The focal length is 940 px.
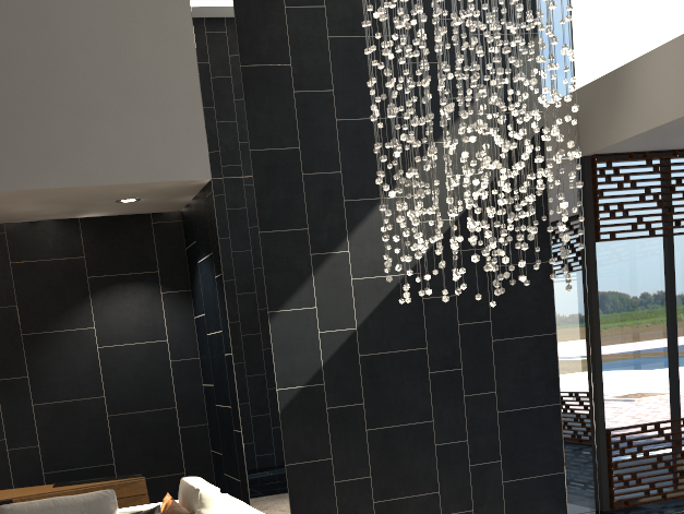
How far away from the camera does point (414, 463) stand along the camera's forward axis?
7.13 m

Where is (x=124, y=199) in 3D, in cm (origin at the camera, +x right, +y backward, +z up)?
(-160, -724, 41)

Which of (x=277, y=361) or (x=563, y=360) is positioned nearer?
(x=277, y=361)

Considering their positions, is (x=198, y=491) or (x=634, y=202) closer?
(x=198, y=491)

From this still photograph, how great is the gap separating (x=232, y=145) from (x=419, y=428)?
245 centimetres

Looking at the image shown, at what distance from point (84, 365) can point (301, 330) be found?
198cm

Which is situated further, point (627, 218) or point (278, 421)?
point (627, 218)

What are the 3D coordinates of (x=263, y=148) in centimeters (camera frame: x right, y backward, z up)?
(-56, -703, 73)

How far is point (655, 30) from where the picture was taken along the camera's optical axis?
8191 millimetres

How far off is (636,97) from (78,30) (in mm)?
3841

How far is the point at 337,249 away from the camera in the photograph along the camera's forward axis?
281 inches

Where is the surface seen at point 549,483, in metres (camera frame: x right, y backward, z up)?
(1.69, -7.49, -1.80)

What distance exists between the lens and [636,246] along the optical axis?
26.1ft

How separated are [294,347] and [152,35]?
228 cm

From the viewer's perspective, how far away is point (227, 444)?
724 cm

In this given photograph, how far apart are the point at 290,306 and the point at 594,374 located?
2.58 meters

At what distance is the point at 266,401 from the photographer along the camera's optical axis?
6.82 metres

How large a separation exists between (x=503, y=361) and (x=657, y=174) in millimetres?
1952

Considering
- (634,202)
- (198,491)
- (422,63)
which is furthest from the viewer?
(634,202)

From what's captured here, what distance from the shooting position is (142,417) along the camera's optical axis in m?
7.77

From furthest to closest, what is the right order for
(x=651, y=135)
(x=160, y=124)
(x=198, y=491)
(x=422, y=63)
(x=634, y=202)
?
(x=634, y=202) → (x=651, y=135) → (x=160, y=124) → (x=422, y=63) → (x=198, y=491)

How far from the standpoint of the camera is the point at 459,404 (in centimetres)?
731

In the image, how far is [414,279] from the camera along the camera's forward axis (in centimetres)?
730
